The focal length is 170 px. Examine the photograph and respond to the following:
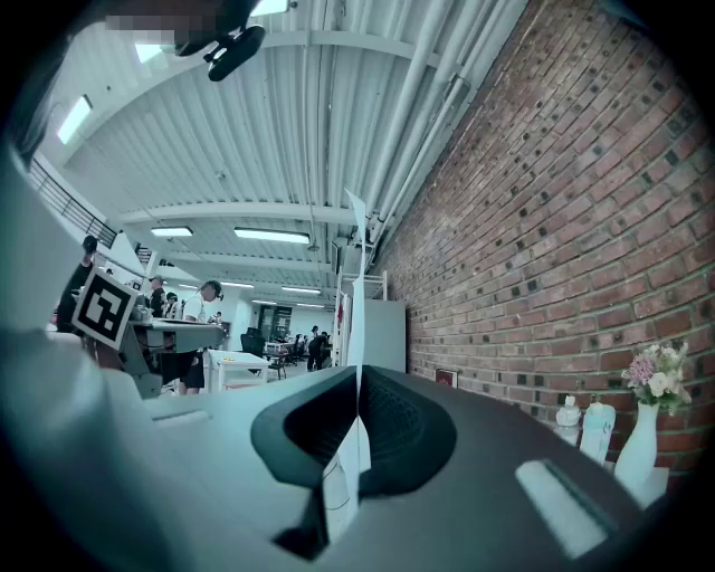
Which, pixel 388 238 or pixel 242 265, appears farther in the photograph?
pixel 242 265

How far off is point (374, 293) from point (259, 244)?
8.734 ft

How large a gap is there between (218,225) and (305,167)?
2.33 m

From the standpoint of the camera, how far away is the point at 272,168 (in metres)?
1.64

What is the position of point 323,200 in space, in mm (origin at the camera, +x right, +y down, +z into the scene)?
(-504, -1134, 2163)

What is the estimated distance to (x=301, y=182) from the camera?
6.088 feet

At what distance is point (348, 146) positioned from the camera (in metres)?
1.44

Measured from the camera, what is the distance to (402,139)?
1216mm

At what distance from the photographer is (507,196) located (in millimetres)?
556

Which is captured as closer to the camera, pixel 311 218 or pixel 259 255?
pixel 311 218

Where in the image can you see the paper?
[346,475]

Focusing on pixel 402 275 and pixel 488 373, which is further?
pixel 402 275

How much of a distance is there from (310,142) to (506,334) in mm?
2109

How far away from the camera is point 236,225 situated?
8.555ft

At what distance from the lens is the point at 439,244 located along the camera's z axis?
1120mm

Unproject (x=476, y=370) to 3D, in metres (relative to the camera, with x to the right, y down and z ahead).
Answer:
(0.570, 0.431, 0.671)

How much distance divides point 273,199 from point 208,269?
3878 mm

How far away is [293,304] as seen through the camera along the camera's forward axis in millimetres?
4517
